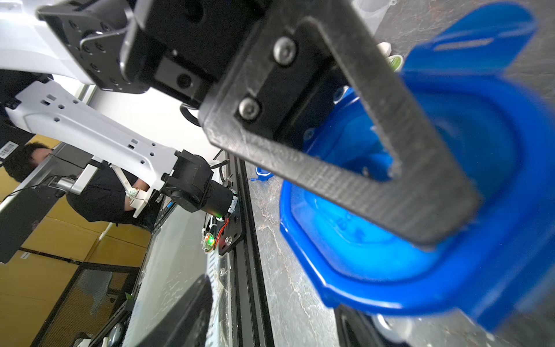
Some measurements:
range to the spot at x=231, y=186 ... 18.6 inches
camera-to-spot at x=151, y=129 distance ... 24.5 inches
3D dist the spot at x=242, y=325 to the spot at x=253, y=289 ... 1.6 inches
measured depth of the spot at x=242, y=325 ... 10.2 inches
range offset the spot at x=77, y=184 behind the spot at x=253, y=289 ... 14.9 inches
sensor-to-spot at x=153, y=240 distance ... 30.4 inches
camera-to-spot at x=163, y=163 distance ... 13.1 inches
